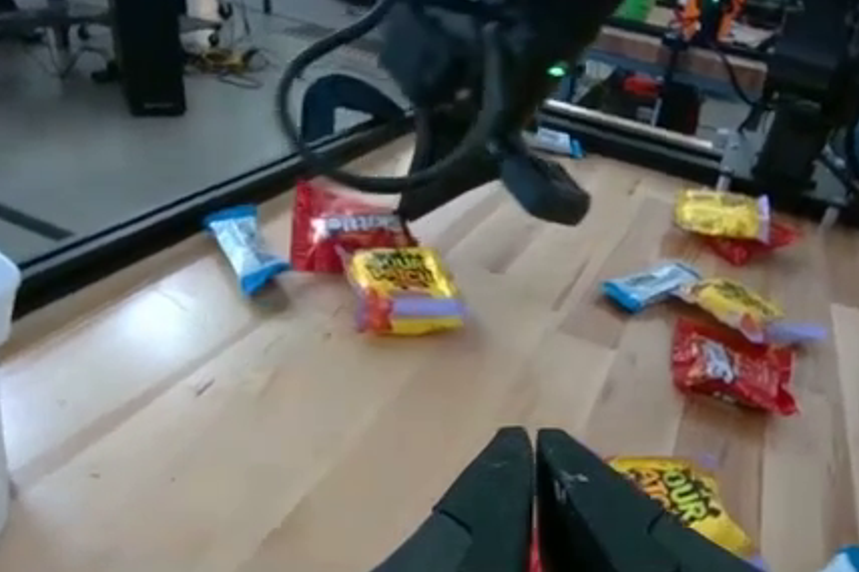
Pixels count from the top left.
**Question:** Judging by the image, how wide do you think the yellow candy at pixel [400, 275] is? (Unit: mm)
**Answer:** 56mm

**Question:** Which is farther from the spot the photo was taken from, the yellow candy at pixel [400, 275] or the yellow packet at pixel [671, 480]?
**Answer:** The yellow candy

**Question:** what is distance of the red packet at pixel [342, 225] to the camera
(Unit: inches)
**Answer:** 16.3in

